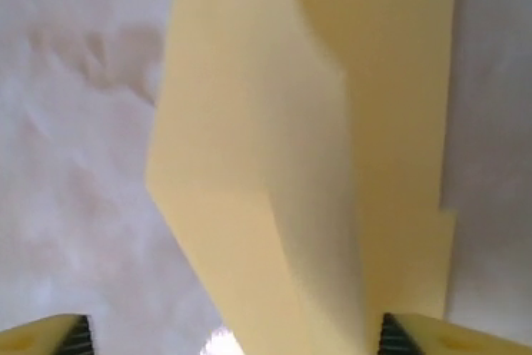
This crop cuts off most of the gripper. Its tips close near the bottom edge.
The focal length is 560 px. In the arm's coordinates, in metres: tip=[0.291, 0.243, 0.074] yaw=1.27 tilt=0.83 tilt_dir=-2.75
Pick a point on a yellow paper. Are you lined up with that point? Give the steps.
Yellow paper: at (335, 66)
Going straight down, the gripper lands at: (376, 296)
Gap right in the picture: about -0.009 m
Gap up in the picture: about 0.062 m
Picture right, in the arm's axes = (cos(yaw), sin(yaw)) = (cos(1.27), sin(1.27)) = (0.296, 0.955)
Picture up, in the arm's axes = (-sin(yaw), cos(yaw)) = (-0.955, 0.296)
Move = gap right * picture right + gap up * picture up = -0.009 * (0.296, 0.955) + 0.062 * (-0.955, 0.296) = (-0.062, 0.010) m
New position = tip + move = (0.291, 0.243) + (-0.062, 0.010) = (0.229, 0.253) m
Length of the move = sqrt((-0.062)^2 + 0.010^2) = 0.063 m
Lined up (within 0.02 m)? 0.063 >= 0.02, so no
